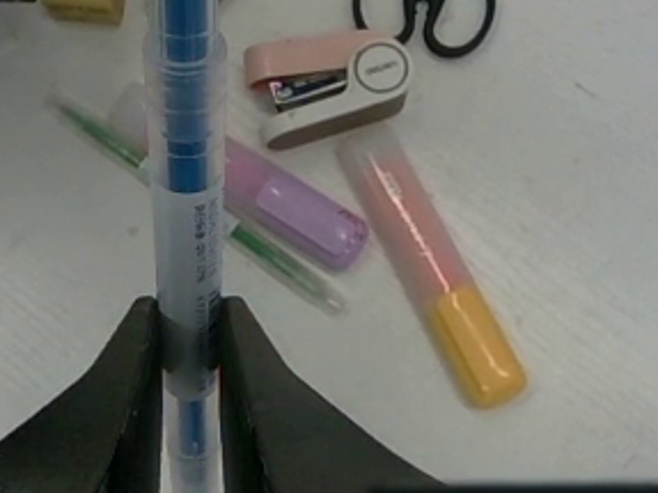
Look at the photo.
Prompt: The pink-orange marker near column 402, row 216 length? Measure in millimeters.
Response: approx. 116 millimeters

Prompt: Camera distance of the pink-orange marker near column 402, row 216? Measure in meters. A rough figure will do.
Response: approx. 0.35 meters

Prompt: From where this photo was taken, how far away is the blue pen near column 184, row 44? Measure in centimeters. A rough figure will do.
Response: approx. 11 centimeters

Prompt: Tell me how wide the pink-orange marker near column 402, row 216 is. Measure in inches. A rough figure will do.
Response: approx. 1 inch

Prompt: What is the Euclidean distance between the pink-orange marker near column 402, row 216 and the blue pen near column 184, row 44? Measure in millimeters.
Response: approx. 260 millimeters

